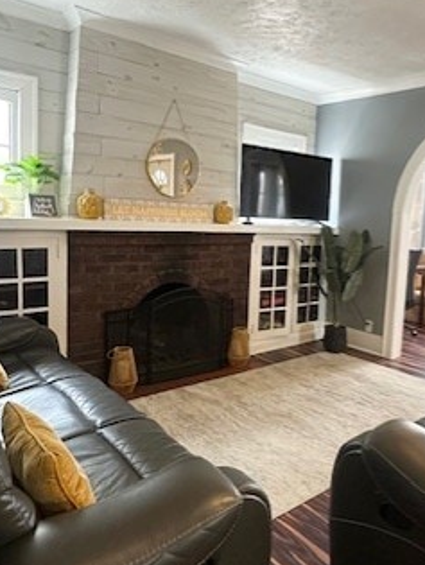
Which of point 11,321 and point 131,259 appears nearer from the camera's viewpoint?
point 11,321

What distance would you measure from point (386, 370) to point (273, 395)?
119 cm

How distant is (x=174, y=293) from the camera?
12.2ft

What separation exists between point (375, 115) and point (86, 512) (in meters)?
4.14

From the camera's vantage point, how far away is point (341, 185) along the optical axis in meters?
4.55

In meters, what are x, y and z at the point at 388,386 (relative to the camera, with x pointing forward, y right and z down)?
(3.50, 1.40, 0.81)

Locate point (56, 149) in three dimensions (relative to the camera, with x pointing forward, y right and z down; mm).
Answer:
(3484, -1058, -950)

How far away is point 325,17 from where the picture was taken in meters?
2.80

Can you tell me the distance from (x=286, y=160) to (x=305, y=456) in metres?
2.70

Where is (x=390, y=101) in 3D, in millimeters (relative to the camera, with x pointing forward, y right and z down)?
(4038, 1669, -1697)

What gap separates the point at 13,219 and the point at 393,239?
3.06 metres

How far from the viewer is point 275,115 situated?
4.47 meters

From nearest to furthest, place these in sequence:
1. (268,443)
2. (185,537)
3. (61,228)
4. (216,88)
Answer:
1. (185,537)
2. (268,443)
3. (61,228)
4. (216,88)

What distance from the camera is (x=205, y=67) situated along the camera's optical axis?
376 cm

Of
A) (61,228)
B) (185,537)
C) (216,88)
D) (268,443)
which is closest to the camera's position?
(185,537)

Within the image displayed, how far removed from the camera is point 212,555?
3.95 feet

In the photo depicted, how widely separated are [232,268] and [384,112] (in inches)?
81.0

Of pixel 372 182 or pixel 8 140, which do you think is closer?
pixel 8 140

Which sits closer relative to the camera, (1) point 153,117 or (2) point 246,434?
(2) point 246,434

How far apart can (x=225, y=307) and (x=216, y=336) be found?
252 mm

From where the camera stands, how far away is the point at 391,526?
1367mm

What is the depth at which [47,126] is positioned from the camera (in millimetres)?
3420

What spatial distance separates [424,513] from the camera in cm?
119
